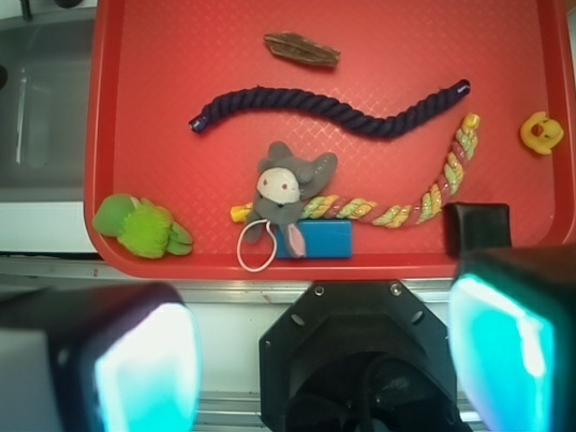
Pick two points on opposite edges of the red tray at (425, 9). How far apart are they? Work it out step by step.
Real span ≈ 40.9 cm
Edges: (90, 103), (575, 103)
Span in pixels = 575 − 90 = 485 px
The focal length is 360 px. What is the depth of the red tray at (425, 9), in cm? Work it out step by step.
Depth = focal length × real span / span in pixels = 360 × 40.9 / 485 = 30.4 cm
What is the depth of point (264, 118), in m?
0.30
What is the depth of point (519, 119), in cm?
30.2
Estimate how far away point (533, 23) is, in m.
0.31
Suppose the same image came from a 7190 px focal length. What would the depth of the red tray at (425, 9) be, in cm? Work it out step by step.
Depth = focal length × real span / span in pixels = 7190 × 40.9 / 485 = 606.3 cm
